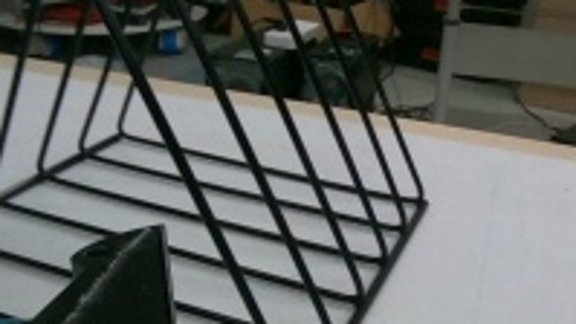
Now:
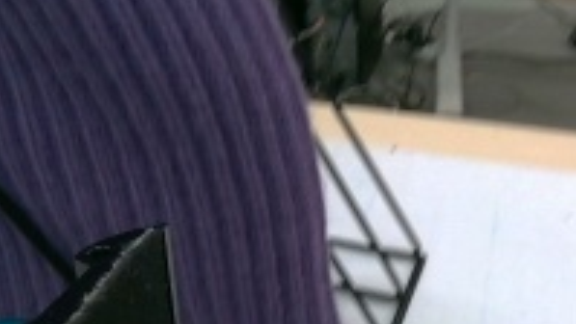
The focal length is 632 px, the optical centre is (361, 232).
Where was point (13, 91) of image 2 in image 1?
out of view
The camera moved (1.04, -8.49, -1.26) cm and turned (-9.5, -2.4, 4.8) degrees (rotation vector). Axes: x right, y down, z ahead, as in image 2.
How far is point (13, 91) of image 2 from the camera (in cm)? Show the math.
Match in image 1: out of view, so can't triangulate
Estimated depth ≈ 13.3 cm
